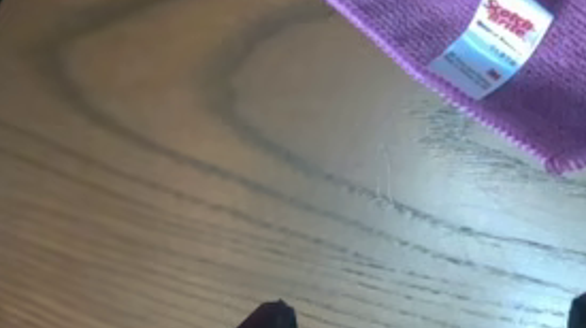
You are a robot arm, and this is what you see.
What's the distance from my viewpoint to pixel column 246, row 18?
252 mm
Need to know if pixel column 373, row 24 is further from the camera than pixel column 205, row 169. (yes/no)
no
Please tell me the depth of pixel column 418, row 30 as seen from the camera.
207 mm
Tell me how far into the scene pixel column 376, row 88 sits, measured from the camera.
226 mm
